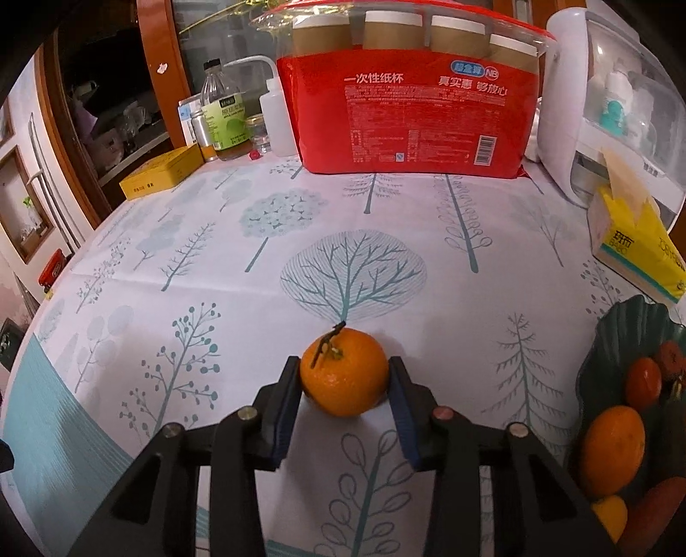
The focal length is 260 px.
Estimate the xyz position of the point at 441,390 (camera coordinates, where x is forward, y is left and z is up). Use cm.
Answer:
(12.1, -5.0, -4.9)

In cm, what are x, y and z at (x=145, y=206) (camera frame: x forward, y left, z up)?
(33.3, 33.7, 15.1)

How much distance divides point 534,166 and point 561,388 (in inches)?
13.97

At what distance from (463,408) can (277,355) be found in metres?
0.105

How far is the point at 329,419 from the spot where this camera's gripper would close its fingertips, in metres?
0.028

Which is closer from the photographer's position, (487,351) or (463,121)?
(487,351)

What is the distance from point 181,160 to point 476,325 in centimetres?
49.7

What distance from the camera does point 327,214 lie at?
0.750 feet

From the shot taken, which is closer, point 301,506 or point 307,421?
point 301,506

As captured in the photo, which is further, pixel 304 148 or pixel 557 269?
pixel 304 148

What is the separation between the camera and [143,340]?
158mm

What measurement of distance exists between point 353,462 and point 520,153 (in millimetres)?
347

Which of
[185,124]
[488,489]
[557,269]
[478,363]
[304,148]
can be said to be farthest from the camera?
[185,124]

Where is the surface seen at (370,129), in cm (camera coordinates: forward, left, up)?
(22.6, -2.7, 16.8)

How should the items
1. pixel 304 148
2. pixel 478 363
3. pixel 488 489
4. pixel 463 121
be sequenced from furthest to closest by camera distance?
1. pixel 304 148
2. pixel 463 121
3. pixel 478 363
4. pixel 488 489

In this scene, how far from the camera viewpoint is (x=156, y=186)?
35.6 cm

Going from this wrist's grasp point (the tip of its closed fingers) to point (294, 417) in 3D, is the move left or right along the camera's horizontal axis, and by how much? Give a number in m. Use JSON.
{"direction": "left", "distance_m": 0.021}

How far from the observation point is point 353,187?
10.16 inches

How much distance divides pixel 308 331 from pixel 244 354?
41 millimetres

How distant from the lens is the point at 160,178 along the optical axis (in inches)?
13.53

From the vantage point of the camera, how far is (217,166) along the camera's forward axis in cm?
38.0

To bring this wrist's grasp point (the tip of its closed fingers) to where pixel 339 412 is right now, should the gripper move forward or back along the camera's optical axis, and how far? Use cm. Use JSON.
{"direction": "back", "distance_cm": 2.6}

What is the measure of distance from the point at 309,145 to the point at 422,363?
24.8 centimetres

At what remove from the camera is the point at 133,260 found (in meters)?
0.232

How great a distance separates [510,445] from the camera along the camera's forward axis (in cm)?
5.7

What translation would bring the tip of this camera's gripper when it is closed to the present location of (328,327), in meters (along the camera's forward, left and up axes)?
(0.023, 0.010, 0.018)

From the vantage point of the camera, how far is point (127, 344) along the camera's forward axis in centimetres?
15.7
